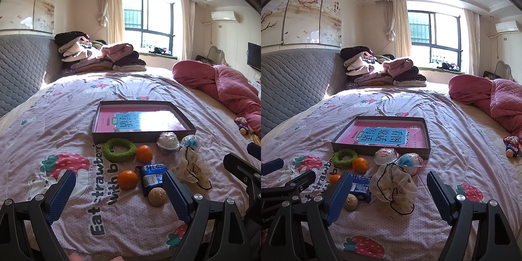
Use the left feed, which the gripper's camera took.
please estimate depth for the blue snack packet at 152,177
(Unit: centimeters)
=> 21.8 cm
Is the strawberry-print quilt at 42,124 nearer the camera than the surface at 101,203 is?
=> no
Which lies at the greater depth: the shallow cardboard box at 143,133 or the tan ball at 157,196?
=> the shallow cardboard box
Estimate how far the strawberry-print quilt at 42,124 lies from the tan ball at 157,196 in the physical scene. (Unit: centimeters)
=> 43.1 cm
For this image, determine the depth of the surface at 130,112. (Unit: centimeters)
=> 46.4 cm
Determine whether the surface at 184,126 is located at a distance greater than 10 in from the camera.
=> yes
